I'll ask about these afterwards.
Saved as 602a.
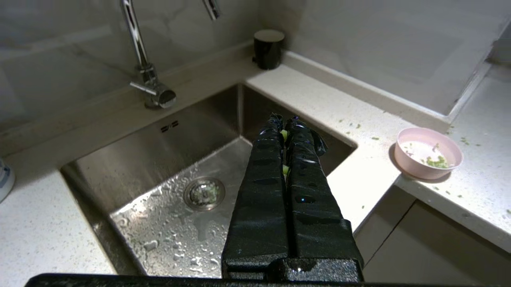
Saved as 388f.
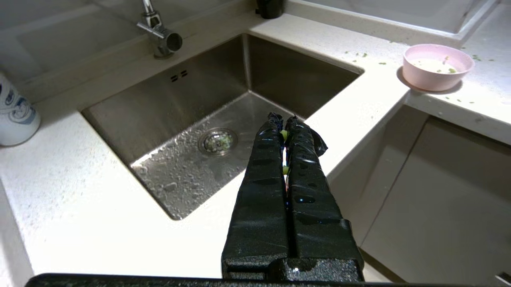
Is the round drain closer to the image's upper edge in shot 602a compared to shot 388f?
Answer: no
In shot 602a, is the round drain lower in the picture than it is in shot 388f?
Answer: yes
